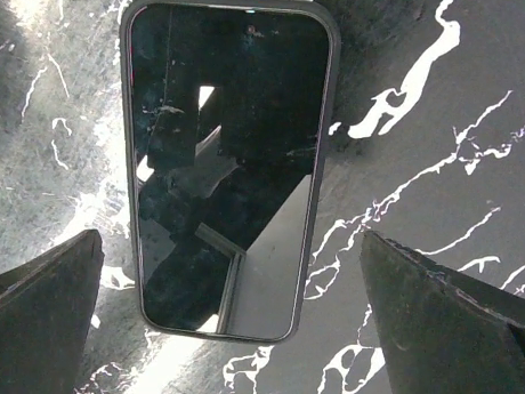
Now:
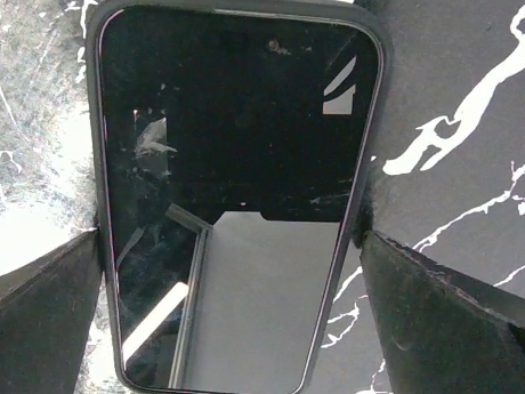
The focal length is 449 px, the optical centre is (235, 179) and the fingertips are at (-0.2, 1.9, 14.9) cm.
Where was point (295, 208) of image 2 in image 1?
[274, 159]
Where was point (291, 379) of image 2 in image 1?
[282, 325]
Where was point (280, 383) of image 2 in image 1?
[272, 325]
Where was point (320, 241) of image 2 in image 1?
[296, 190]
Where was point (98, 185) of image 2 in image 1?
[127, 144]
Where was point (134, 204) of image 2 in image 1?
[152, 155]
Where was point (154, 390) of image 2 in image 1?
[169, 328]
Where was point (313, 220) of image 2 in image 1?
[289, 170]
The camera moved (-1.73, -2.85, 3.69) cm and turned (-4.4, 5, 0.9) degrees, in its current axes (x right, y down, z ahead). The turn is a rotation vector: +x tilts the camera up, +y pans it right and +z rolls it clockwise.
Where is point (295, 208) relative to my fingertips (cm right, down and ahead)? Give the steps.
Same point in image 1: (274, 159)
Lens distortion: small
Without the rotation = (274, 159) rotated by (4.4, -5, -0.9) degrees = (234, 124)
Shift in y = 124 - 208 = -84 px
Pixels from centre = 124 - 179 = -55 px
Depth = (focal length * move down - pixels from centre * move ahead) / shift = (449 * (-2.85) - (-55) * 3.69) / (-84) = (-1279.65 - (-202.95)) / (-84) = -1076.7 / (-84) = 12.8 cm
Right of the camera = (x - centre x) * depth / focal length = (295 - 235) * 12.8 / 449 = 1.7 cm
Down from the camera = (y - centre y) * depth / focal length = (208 - 179) * 12.8 / 449 = 0.8 cm
Offset = (right, down, depth) - fingertips = (1.7, 0.8, 12.8) - (-0.2, 1.9, 14.9) = (1.9, -1.1, -2.1) cm
Between the fingers? no
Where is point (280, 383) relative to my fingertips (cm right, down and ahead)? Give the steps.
Same point in image 1: (272, 325)
Lens distortion: small
Without the rotation = (272, 325) rotated by (4.4, -5, -0.9) degrees = (234, 287)
Shift in y = 287 - 383 = -96 px
Pixels from centre = 287 - 179 = 108 px
Depth = (focal length * move down - pixels from centre * move ahead) / shift = (449 * (-2.85) - 108 * 3.69) / (-96) = (-1279.65 - 398.52) / (-96) = -1678.17 / (-96) = 17.5 cm
Right of the camera = (x - centre x) * depth / focal length = (280 - 235) * 17.5 / 449 = 1.8 cm
Down from the camera = (y - centre y) * depth / focal length = (383 - 179) * 17.5 / 449 = 8.0 cm
Offset = (right, down, depth) - fingertips = (1.8, 8.0, 17.5) - (-0.2, 1.9, 14.9) = (2.0, 6.1, 2.6) cm
Between the fingers? no
